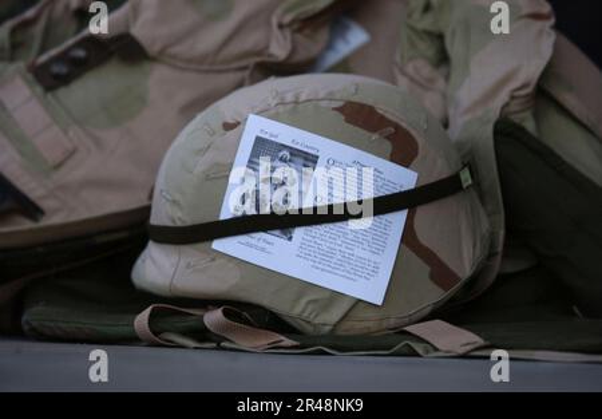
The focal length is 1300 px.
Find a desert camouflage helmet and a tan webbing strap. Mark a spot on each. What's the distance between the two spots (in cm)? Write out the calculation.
Desert camouflage helmet: pixel (344, 122), depth ~ 100.7 cm
Tan webbing strap: pixel (244, 331), depth ~ 97.2 cm
Gap across the image ~ 17.5 cm
Depth gap = 100.7 - 97.2 = 3.5 cm
Straight-line distance = sqrt(gap across the image**2 + depth gap**2) = sqrt(17.5**2 + 3.5**2) = 17.8 cm
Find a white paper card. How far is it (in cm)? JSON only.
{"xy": [328, 241], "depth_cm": 98.4}
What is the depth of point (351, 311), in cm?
99.1
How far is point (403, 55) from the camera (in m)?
1.211
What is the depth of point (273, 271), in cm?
98.6
